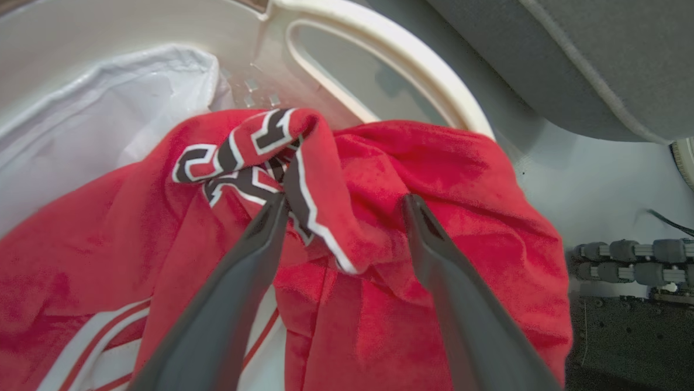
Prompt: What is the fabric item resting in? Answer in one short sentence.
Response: It is resting in a pale plastic basket.

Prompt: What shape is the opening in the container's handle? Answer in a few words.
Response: A long, rounded, curved slot

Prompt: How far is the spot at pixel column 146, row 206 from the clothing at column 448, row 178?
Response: About 4.9 inches

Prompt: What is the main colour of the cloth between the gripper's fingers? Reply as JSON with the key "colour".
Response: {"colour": "red"}

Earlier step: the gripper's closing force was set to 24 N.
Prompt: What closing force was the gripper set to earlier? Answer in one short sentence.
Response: The gripper's closing force was set to 24 N.

